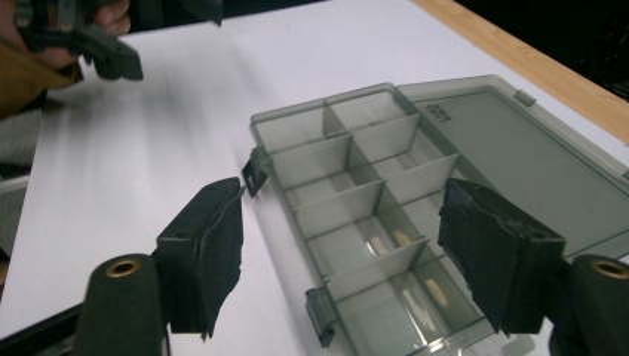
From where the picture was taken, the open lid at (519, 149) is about 11 inches away.
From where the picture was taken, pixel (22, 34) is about 8 inches away.
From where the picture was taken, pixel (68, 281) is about 8 inches away.
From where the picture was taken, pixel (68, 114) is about 13 inches away.
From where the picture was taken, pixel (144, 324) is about 2 inches away.
